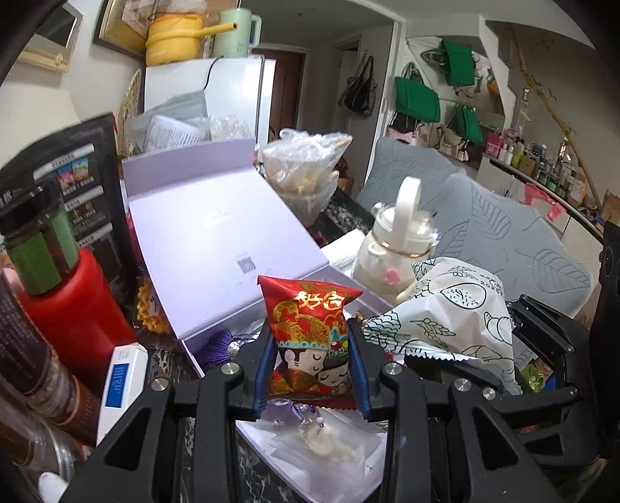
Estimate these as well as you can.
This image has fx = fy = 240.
> Is the red snack packet @ (310,341) farther from the camera than the surface at (451,216)? (yes/no)
no
> Could you estimate how far the open lilac box @ (217,240) is from the camera in m?
0.281
> Which of these two is further from the camera: the dark desk @ (174,361), the surface at (324,259)?
surface at (324,259)
> how far away is the surface at (243,445) from the camera in this shot
Answer in m.
0.177
> quick q: the surface at (439,275) under 0.15 m from the cam? (yes/no)
yes
> please estimate depth for the surface at (405,185)
Answer in m.
0.240
> Depth estimate for the surface at (417,101), please. Answer in m.
1.367
> Please report the distance between the lens and the surface at (130,249). Answer in m.
0.255
